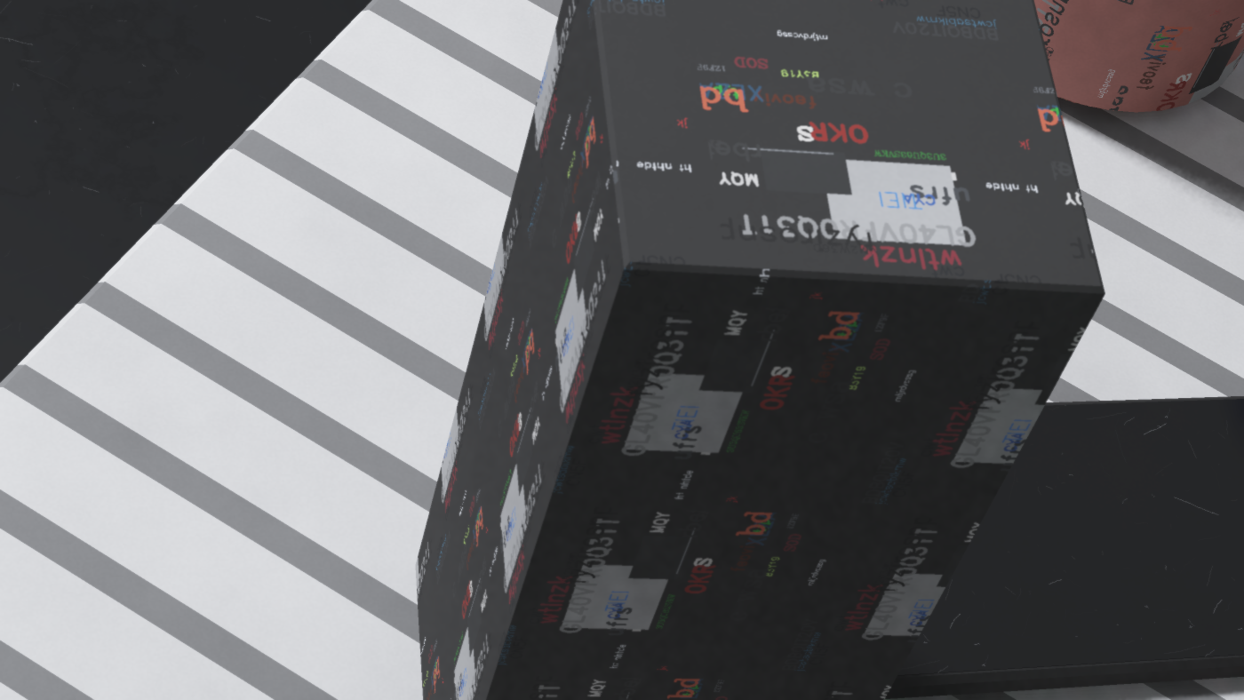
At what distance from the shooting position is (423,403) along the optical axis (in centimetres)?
63.1

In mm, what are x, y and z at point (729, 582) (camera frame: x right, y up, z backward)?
(19, -40, -484)

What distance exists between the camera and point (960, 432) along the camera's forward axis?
0.453 meters

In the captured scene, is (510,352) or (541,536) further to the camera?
(510,352)

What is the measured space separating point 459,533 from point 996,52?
15.7 centimetres

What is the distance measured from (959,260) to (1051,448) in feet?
0.769

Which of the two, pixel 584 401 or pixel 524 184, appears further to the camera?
pixel 524 184

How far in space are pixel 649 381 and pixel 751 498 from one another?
0.040 metres

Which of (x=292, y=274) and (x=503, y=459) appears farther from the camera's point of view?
(x=292, y=274)

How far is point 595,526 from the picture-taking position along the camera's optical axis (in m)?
0.466

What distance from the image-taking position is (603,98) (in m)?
0.430

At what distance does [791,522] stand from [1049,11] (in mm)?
272

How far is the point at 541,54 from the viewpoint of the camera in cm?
70.3

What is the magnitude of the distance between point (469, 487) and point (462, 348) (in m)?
0.109

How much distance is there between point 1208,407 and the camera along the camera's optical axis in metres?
0.666

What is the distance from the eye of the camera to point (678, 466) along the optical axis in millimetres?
453

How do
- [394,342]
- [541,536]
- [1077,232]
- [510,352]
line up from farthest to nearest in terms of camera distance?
[394,342]
[510,352]
[541,536]
[1077,232]

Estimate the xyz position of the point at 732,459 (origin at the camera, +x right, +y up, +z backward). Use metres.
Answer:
(0.018, -0.018, -0.453)

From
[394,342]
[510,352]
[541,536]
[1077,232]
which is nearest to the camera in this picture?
[1077,232]

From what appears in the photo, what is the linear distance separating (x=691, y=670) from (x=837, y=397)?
8.6 cm

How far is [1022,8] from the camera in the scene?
0.459 m

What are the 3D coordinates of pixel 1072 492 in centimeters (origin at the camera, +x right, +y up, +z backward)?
(10.4, -3.3, -64.3)

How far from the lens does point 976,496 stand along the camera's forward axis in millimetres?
469
